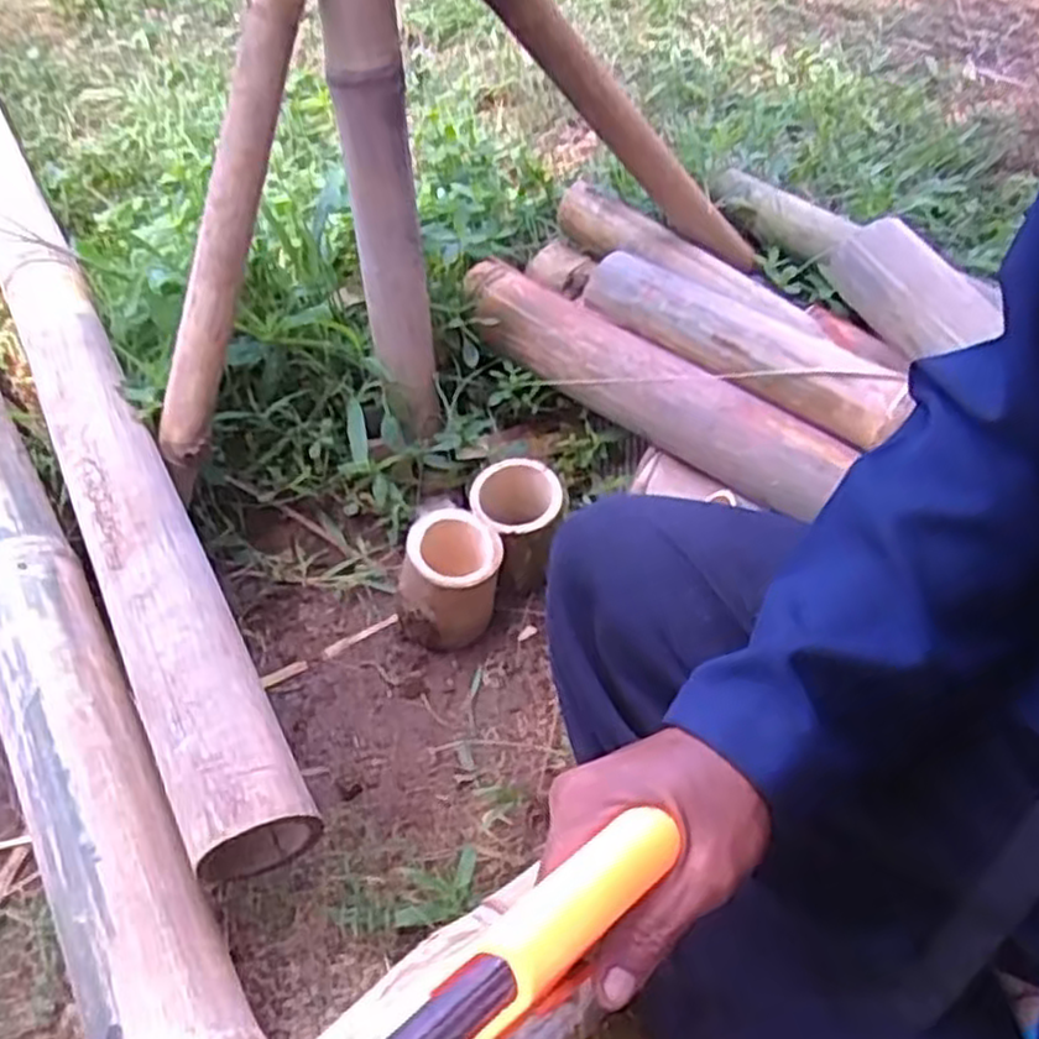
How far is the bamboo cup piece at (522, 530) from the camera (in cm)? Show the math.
Endpoints: (519, 458), (519, 596)
Actual span ≈ 12.5 cm
Span in pixels = 596 − 458 = 138 px
Focal length ≈ 890 px
Depth = focal length × actual span / span in pixels = 890 × 12.5 / 138 = 80.6 cm
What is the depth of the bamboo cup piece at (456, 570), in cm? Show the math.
Endpoints: (449, 507), (449, 650)
Actual span ≈ 12.3 cm
Span in pixels = 650 − 507 = 143 px
Depth = focal length × actual span / span in pixels = 890 × 12.3 / 143 = 76.6 cm
